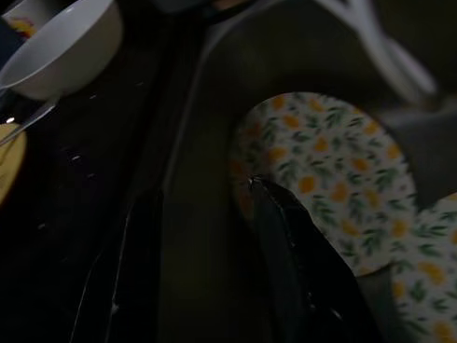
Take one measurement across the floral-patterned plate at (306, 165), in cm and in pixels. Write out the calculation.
Physical span ≈ 17.5 cm
Opposite edges: (236, 129), (411, 219)
Span in the image = √((411 − 236)² + (219 − 129)²) = 197 px
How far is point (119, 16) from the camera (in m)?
0.369
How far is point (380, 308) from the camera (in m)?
0.307
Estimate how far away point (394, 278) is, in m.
0.312
